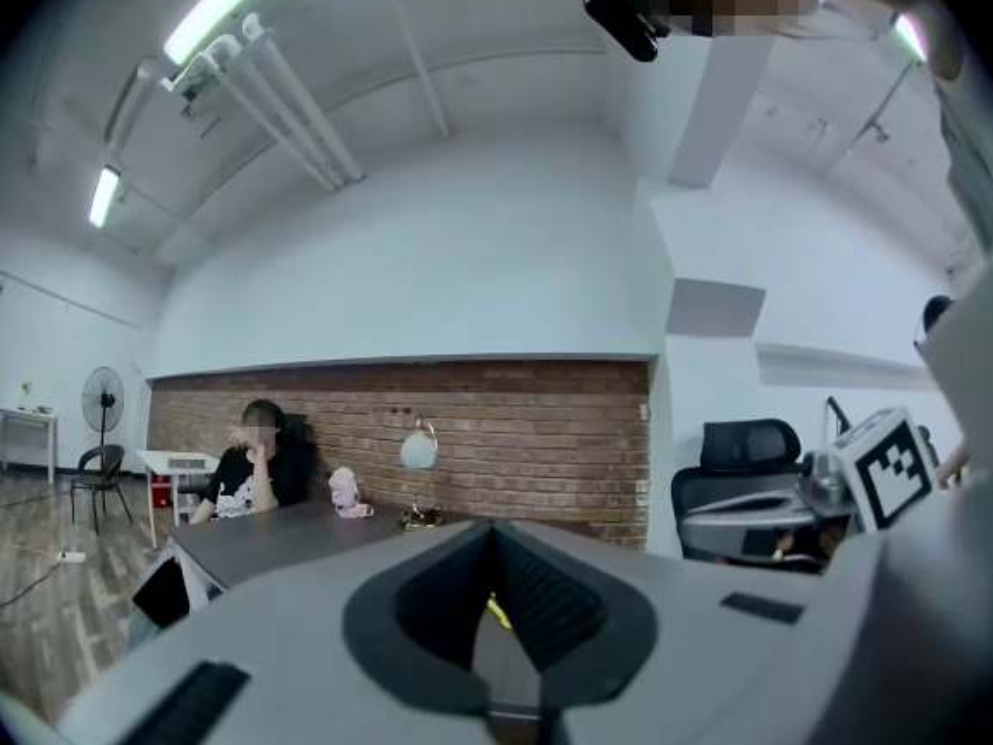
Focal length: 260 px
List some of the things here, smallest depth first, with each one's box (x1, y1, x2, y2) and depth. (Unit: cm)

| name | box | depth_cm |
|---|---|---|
| round table lamp | [401, 418, 444, 530] | 89.8 |
| pink plush toy | [329, 466, 373, 518] | 96.2 |

